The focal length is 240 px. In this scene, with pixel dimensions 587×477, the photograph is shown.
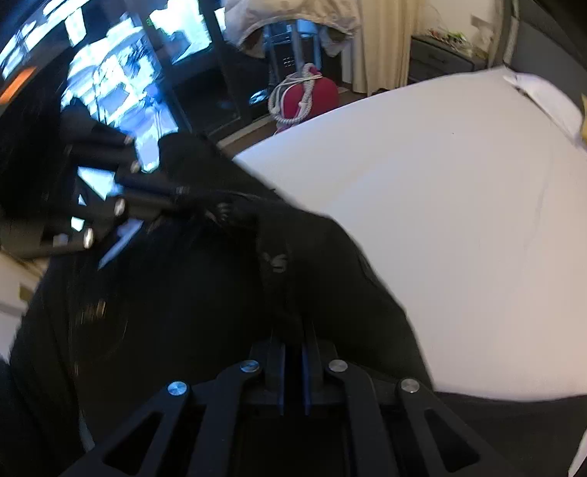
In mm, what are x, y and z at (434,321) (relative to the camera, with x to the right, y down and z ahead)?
(132, 74, 181)

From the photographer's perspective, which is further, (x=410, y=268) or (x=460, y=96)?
(x=460, y=96)

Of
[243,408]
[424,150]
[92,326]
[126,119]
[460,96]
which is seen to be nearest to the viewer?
[243,408]

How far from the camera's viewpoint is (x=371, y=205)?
251 millimetres

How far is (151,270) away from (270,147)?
22.4 centimetres

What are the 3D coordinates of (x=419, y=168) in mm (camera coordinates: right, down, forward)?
(166, -95, 274)

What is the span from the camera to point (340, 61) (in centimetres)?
118.7

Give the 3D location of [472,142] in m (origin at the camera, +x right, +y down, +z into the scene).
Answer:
(0.309, -0.174, 0.299)

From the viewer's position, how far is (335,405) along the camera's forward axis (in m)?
0.058

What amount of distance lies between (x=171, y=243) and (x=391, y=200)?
0.801 ft

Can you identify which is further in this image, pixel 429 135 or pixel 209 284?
pixel 429 135

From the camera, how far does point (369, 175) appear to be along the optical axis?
0.274m

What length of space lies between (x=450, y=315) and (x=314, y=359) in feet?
0.585

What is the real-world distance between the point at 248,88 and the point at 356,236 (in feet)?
4.253

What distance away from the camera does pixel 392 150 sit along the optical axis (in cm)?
29.5

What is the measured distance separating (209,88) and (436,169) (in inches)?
52.90

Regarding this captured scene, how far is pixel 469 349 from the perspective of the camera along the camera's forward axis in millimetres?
161

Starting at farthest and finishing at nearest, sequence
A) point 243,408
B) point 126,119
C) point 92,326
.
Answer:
point 126,119 → point 92,326 → point 243,408

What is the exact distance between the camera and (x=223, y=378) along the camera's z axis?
0.215 feet

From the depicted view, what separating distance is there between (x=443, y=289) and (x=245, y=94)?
4.548ft

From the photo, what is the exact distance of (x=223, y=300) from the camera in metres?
0.181

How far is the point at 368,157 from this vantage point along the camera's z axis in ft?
0.952
